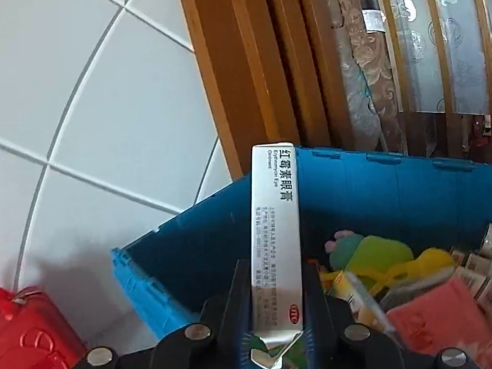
For horizontal centring in the image, the red toy suitcase at [21, 348] has to move to the right.
the narrow white ointment box at [275, 222] is the destination; in depth from the camera, the blue bin at [420, 202] goes closer
To bring the blue bin at [420, 202] to the horizontal middle of the image, push it to the left.
With respect to the narrow white ointment box at [275, 222], the red toy suitcase at [21, 348] is positioned to the left in the frame.
